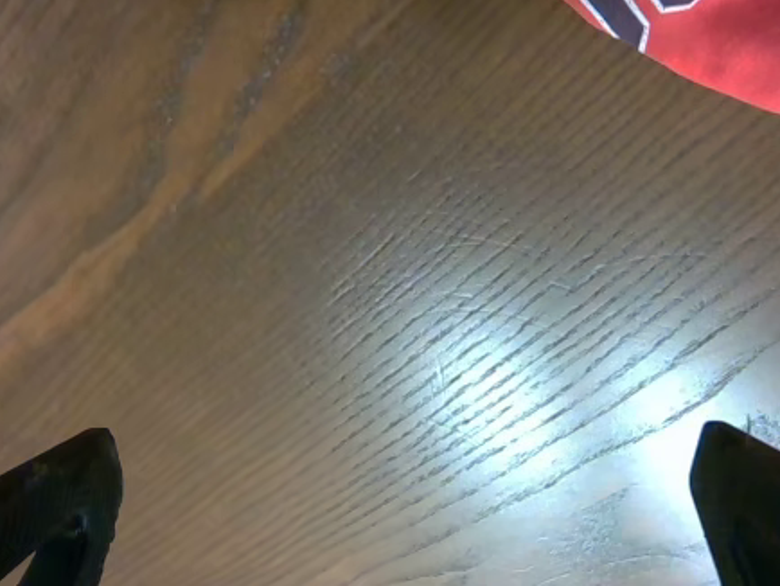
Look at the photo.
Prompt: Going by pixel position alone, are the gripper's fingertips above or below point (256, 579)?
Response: Above.

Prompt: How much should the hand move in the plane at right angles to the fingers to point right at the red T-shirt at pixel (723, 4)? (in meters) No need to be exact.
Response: 0.09 m to the right and 0.07 m up.

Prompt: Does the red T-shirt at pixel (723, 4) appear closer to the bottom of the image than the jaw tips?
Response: No.

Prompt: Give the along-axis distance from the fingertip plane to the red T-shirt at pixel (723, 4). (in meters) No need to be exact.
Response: 0.10 m.

